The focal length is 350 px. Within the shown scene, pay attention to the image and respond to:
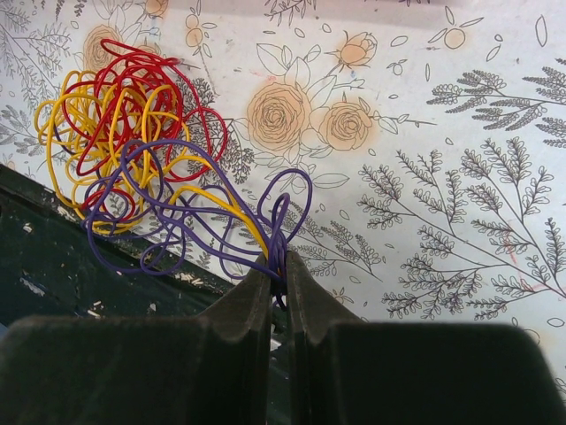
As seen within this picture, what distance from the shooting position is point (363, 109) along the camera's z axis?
0.184 metres

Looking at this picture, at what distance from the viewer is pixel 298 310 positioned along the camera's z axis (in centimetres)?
8.5

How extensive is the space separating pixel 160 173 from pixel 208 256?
0.063 m

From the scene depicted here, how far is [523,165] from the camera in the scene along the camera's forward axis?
159mm

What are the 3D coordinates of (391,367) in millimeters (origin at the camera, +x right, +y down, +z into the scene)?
(10, 14, 31)

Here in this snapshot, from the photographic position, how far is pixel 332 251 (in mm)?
198

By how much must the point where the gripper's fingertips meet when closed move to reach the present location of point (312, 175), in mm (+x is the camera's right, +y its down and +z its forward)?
(18, -42, 49)

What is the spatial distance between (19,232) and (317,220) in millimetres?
282

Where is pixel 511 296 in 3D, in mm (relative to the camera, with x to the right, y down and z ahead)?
(111, 39, 166)

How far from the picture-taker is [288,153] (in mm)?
202

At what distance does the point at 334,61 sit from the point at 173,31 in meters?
0.112

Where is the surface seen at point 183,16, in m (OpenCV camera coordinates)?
(-0.064, -0.128, 0.220)

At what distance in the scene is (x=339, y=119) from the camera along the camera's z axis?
19.0 centimetres

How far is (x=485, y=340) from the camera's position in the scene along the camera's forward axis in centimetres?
3.3

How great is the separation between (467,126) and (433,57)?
38mm

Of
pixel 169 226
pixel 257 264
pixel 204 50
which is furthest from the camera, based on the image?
pixel 169 226

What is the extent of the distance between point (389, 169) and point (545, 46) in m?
0.084

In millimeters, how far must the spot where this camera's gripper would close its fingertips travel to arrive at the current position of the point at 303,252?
57

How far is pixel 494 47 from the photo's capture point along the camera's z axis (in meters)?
0.159

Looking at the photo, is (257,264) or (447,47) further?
(447,47)

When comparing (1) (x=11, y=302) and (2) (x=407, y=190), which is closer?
(2) (x=407, y=190)

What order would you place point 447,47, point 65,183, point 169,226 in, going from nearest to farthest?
point 447,47
point 169,226
point 65,183

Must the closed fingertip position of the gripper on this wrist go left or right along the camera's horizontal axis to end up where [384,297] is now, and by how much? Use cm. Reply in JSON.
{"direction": "right", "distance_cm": 5.7}

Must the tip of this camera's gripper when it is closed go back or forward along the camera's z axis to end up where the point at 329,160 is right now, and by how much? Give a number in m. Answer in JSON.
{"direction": "forward", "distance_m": 0.044}

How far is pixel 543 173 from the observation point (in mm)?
157

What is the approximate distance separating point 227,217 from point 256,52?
0.101 m

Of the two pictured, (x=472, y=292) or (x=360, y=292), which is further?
(x=360, y=292)
